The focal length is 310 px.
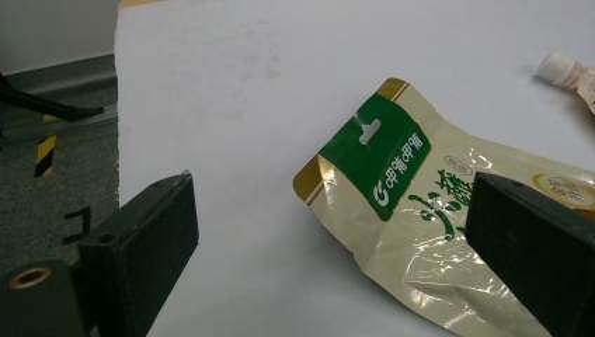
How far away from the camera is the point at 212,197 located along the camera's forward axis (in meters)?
0.177

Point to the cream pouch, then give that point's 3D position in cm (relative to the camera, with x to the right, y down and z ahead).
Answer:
(421, 232), at (6.5, 3.4, 16.1)

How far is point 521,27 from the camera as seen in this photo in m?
0.293

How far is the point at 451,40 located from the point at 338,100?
140 millimetres

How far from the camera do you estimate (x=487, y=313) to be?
13.4 centimetres

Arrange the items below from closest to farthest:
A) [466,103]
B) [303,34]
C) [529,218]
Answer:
[529,218] < [466,103] < [303,34]

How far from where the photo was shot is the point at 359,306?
138 millimetres

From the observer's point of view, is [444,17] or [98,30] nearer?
[444,17]

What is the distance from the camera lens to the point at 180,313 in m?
0.137

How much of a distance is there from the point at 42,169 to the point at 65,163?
7.3 centimetres

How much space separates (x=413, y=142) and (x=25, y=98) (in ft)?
4.419

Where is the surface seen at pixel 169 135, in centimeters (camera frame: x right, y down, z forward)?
(-8.9, -2.3, 21.0)

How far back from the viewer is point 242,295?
142mm

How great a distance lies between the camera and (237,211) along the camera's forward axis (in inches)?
6.74

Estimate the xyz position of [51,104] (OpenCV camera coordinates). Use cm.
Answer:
(-89.6, -23.2, 109.7)

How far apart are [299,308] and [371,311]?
1.27 inches

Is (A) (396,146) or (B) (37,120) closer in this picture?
(A) (396,146)

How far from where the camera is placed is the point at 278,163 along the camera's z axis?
19.2 cm
